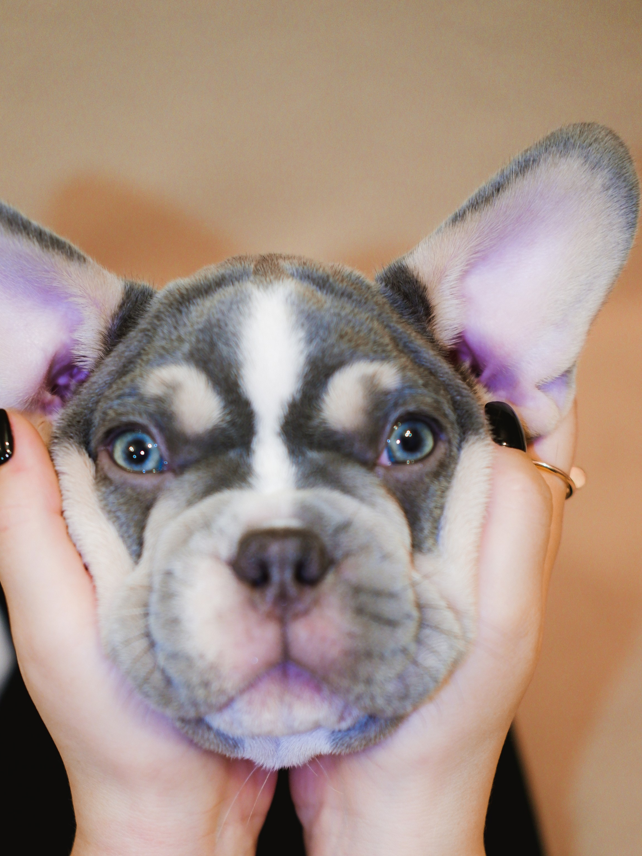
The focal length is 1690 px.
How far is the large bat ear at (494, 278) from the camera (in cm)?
50.0
